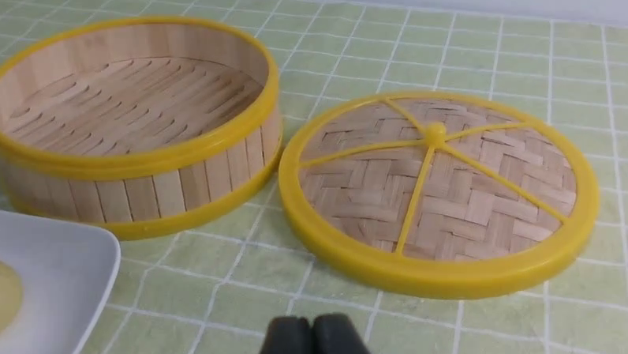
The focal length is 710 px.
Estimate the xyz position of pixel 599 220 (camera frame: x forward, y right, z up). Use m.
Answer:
(0.511, 0.198, -0.031)

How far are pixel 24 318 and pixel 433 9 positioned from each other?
21.86 inches

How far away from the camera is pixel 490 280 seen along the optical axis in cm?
44.7

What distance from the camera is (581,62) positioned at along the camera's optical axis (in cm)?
69.7

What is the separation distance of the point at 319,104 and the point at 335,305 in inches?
9.65

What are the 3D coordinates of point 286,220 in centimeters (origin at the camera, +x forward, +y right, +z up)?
(51.5, -2.0, -3.1)

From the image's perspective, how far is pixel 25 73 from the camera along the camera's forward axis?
1.903 ft

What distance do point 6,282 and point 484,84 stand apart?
0.445m

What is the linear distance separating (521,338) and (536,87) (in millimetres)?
307

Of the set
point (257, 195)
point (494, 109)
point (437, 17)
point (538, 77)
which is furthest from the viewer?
point (437, 17)

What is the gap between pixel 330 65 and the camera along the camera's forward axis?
2.303 ft

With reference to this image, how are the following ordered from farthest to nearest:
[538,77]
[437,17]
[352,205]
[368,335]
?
[437,17]
[538,77]
[352,205]
[368,335]

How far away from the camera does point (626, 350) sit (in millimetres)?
418

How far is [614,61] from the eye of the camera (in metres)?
0.696

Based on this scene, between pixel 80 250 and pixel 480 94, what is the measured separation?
0.377 m

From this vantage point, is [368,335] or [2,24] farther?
[2,24]

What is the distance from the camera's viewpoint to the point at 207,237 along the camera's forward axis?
503mm

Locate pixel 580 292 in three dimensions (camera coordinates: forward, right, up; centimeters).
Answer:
(45.5, 16.6, -7.2)

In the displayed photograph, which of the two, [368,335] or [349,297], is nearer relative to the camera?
[368,335]

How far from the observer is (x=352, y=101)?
0.610 m

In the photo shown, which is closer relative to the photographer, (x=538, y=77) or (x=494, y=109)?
(x=494, y=109)

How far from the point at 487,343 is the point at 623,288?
0.103 m

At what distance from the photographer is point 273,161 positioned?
1.826ft
